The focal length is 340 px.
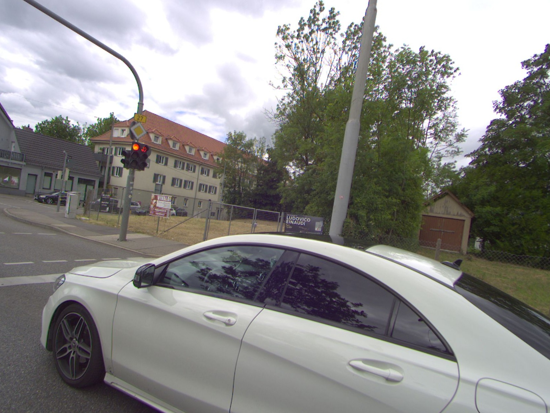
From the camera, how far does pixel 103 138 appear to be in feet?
167

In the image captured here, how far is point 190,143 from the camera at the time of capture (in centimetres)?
5868

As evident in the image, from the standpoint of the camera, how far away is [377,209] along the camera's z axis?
11.1 m

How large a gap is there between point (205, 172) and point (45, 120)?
999 inches

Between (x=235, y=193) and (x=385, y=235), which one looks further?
(x=235, y=193)

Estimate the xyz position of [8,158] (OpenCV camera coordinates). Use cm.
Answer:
(-2758, -476, 3394)

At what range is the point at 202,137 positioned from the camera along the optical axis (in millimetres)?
65928

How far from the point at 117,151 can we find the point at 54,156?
10557 mm

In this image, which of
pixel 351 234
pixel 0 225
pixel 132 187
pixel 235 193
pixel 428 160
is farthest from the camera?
pixel 132 187

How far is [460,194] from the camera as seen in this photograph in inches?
878

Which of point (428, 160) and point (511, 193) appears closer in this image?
point (428, 160)

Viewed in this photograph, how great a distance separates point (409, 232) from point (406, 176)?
3423 millimetres

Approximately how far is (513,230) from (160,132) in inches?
1825

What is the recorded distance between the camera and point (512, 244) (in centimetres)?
2058

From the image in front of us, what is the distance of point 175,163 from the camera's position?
54.6m

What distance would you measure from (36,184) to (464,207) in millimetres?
41408

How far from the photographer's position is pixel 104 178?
48735mm

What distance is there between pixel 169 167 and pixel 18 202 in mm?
26290

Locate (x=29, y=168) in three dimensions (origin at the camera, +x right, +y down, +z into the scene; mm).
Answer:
(-26806, -3962, 35920)

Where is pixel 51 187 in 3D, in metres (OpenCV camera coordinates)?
(-25.92, -2.11, 38.16)

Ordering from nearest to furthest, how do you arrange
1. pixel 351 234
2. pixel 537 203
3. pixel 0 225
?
1. pixel 351 234
2. pixel 0 225
3. pixel 537 203

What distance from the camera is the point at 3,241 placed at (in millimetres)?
8305

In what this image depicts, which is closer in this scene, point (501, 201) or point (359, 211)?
point (359, 211)
